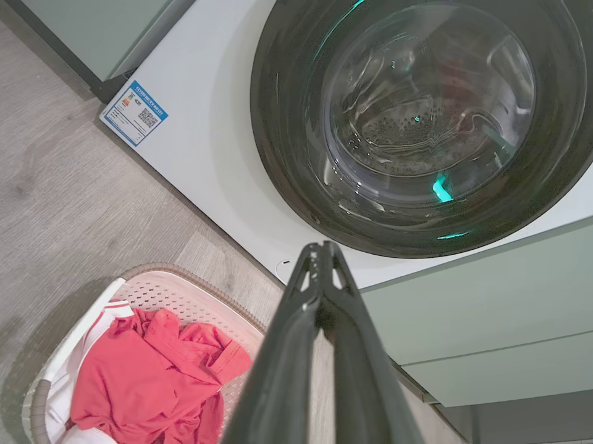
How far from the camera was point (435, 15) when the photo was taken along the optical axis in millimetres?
337

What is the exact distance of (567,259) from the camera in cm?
54.4

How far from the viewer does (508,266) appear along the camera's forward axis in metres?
0.589

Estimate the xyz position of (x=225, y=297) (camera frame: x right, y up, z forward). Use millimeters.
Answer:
(-102, -110, 456)

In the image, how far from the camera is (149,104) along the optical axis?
50.9 centimetres

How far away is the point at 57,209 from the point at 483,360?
3.658 ft

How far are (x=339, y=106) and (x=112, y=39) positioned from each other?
352mm

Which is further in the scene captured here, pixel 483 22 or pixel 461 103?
pixel 461 103

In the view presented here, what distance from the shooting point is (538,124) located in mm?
380

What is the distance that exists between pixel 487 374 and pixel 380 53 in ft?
3.470

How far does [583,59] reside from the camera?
30.4 cm

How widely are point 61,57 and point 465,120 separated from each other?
71.5cm

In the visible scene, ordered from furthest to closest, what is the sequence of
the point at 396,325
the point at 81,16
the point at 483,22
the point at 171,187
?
1. the point at 396,325
2. the point at 171,187
3. the point at 81,16
4. the point at 483,22

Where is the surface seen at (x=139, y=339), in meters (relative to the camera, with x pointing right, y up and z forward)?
(-0.215, -0.163, 0.444)

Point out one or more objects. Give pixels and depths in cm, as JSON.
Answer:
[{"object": "perforated drum", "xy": [399, 126], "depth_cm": 45.9}]

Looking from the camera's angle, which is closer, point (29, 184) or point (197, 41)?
point (197, 41)

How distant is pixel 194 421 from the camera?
47.2 cm

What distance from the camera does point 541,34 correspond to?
31.0 centimetres
